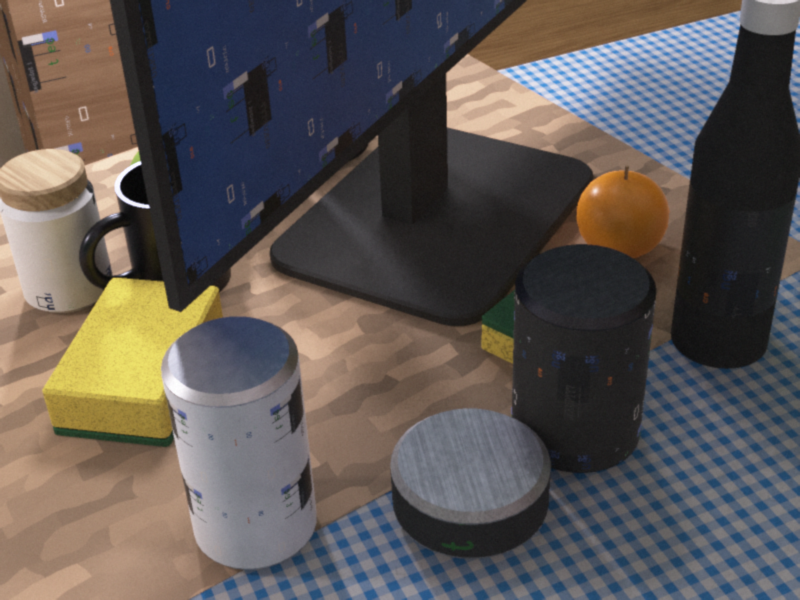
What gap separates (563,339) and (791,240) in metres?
0.306

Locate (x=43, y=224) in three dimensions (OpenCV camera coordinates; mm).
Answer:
(-224, -48, 765)

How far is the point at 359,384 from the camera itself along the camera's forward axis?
747mm

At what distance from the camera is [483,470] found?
63.6 centimetres

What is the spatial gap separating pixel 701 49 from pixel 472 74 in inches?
8.27

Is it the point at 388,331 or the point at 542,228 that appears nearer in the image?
the point at 388,331

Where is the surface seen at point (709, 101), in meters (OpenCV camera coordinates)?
(0.258, -0.166, 1.016)

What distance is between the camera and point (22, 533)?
0.660 metres

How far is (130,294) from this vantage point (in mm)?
769

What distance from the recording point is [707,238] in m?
0.699

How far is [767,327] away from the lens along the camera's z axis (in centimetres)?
73.9

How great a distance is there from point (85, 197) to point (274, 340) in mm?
252

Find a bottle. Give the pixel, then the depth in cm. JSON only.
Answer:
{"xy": [741, 198], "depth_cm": 67.3}

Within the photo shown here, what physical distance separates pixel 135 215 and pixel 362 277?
15.5 cm

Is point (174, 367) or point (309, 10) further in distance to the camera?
point (309, 10)

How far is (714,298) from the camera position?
718 mm

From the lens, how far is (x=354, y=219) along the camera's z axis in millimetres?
875

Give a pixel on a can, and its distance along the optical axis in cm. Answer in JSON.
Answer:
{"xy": [470, 483], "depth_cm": 62.9}

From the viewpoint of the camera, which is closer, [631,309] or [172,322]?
[631,309]
